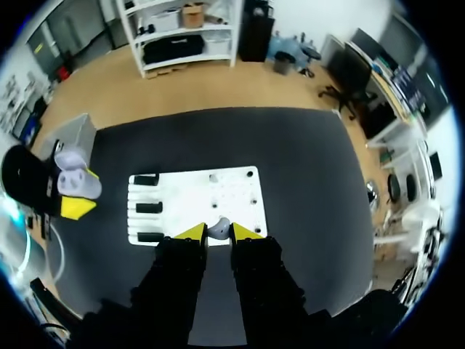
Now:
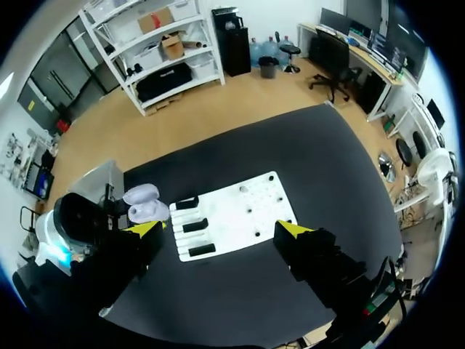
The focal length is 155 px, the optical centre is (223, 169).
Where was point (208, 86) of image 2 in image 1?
[216, 64]
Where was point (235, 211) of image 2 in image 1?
[197, 201]
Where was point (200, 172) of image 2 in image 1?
[171, 147]
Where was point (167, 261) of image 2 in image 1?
[117, 238]
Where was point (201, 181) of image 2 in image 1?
[171, 158]
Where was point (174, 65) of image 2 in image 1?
[188, 35]
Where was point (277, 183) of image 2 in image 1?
[255, 182]
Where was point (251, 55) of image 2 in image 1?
[269, 46]
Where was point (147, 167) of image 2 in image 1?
[121, 129]
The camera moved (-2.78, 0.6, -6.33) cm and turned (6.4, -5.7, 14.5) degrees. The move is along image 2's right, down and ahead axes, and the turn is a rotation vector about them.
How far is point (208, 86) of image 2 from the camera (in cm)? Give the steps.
In image 1: (216, 64)
Lens distortion: too large to triangulate
Depth ≈ 184.1 cm
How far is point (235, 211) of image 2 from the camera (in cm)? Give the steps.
In image 1: (197, 201)
Lens distortion: small
Corrected for the turn = (197, 201) rotated by (-6.4, 5.7, -14.5) degrees = (223, 223)
Parallax in x = 223 - 235 = -12 px
Pixels from centre = 223 - 223 = 0 px
Depth = (focal length × move right - pixels from centre × move ahead) / parallax = (155 × (-2.78) - 0 × (-6.33)) / (-12) = (-430.9 - 0) / (-12) = -430.9 / (-12) = 35.9 cm
